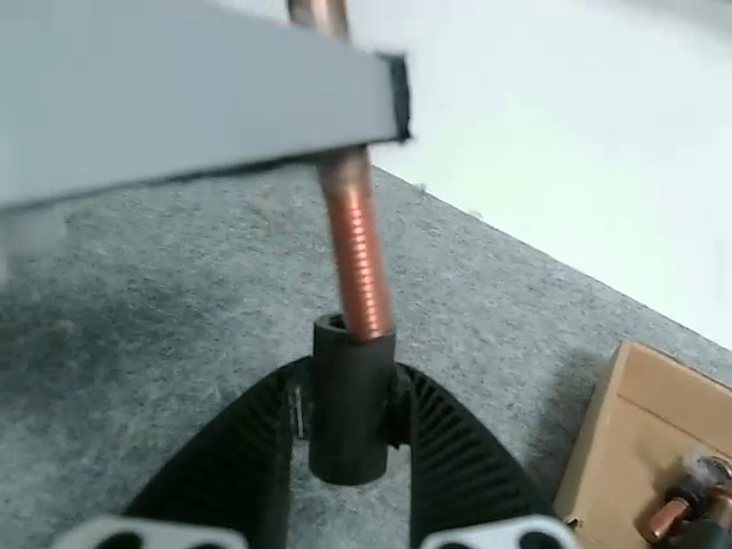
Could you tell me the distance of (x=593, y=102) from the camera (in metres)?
0.411

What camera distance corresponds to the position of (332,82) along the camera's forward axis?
81mm

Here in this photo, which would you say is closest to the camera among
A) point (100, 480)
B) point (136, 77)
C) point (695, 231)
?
point (136, 77)

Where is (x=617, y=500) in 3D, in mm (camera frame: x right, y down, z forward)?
(123, 117, 268)

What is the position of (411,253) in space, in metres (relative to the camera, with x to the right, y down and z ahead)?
(0.026, -0.018, 0.420)

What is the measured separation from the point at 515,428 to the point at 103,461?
20.7 centimetres

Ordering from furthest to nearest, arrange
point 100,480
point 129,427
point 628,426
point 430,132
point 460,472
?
point 430,132, point 628,426, point 129,427, point 100,480, point 460,472

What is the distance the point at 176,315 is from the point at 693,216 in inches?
15.05

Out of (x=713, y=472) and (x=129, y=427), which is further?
(x=713, y=472)

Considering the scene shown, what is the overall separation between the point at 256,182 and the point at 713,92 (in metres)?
0.356

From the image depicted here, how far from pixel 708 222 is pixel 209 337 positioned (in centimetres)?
37.3

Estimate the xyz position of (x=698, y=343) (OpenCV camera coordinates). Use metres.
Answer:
(0.259, 0.056, 0.421)

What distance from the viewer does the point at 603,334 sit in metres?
0.397

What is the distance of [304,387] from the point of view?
4.43 inches

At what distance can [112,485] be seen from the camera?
211 mm

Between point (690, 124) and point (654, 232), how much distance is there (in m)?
0.088

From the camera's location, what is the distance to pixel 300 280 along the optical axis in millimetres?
351

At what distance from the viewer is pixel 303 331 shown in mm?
312

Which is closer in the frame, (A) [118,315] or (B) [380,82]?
(B) [380,82]

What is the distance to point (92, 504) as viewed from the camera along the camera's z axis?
203 millimetres

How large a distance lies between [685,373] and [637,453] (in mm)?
57

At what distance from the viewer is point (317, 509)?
0.223 m

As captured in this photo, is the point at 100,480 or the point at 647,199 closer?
the point at 100,480
